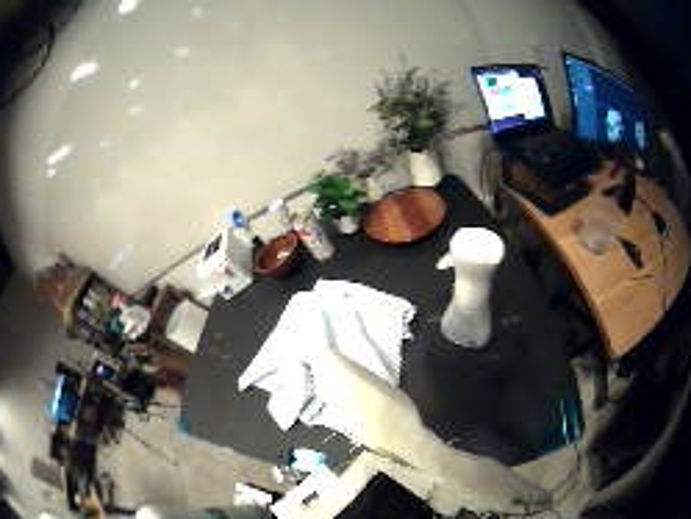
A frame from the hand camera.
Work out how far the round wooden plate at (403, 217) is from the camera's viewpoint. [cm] 64.8 cm
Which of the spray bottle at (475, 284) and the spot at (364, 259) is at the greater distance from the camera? The spot at (364, 259)
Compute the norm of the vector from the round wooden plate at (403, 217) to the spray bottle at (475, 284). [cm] 43.4 cm
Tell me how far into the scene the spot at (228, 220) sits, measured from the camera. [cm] 95.5 cm
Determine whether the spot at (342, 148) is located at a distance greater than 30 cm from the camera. Yes
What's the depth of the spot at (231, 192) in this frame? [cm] 84.9 cm
